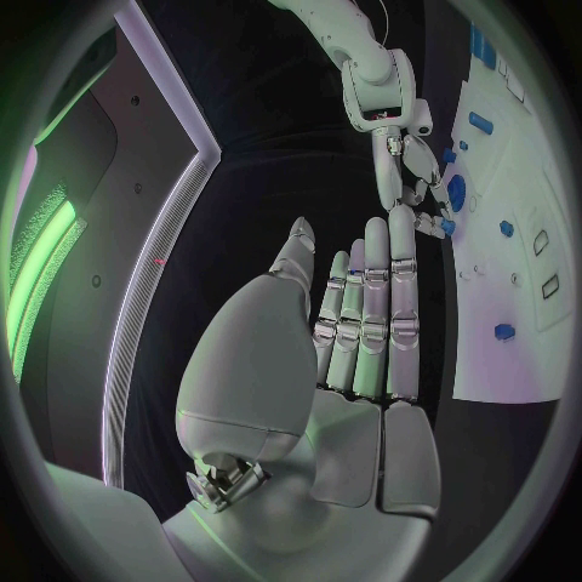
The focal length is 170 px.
How distant is point (267, 110) from point (234, 144)? Give it in centimeters. Tell me briefly.

~37 centimetres

Is point (268, 183) farther from the camera than point (234, 144), or is it the other way around? Answer in a sentence.

The more distant is point (234, 144).

Figure out the depth difference between point (267, 110) and the closer point (332, 218)
Give it in centimeters. Answer in a sentence.

That's about 22 centimetres.

Check the photo: how much farther is point (172, 243) than point (178, 354)? Give it in centimeters. Tell me briefly.

Around 28 centimetres deeper.

the depth at point (240, 229)? Give it in centimeters. Answer in a sentence.

The depth is 76 centimetres.

If you stretched a string from point (178, 354) straight to point (268, 183), how long would it be? Give it in centimeters. Tell me briefly.

Around 84 centimetres, point to point.

